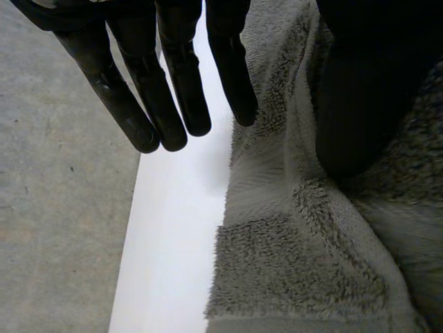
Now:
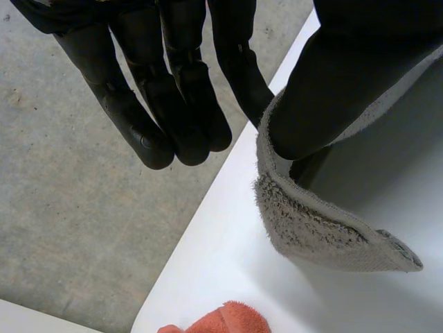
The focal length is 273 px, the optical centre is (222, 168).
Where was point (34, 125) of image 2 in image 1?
out of view
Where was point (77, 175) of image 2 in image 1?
out of view
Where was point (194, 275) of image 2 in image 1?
[145, 305]
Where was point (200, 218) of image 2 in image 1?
[136, 219]
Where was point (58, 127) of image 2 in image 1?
out of view
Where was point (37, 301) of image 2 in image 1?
out of view
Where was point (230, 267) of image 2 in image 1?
[180, 289]
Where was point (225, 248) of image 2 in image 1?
[170, 258]
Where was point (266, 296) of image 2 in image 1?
out of view
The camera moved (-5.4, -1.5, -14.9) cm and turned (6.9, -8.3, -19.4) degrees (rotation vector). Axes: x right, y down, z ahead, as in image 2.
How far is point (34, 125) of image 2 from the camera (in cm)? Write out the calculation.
Same point in image 1: out of view, so can't triangulate
Depth ≈ 49.6 cm
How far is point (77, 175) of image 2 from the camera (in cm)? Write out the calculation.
Same point in image 1: out of view, so can't triangulate
Depth ≈ 52.6 cm
